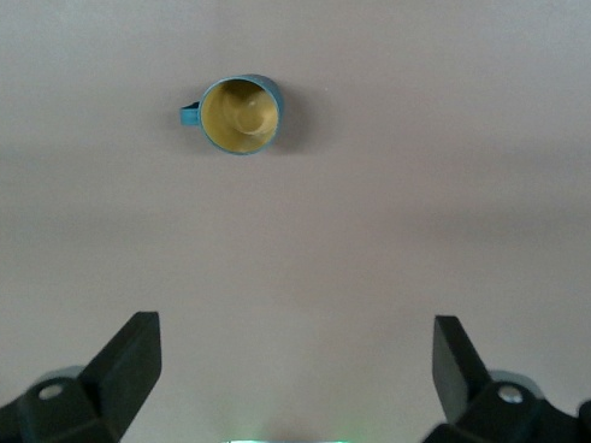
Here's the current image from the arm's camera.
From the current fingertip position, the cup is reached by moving 10 centimeters left, 7 centimeters up and 41 centimeters forward.
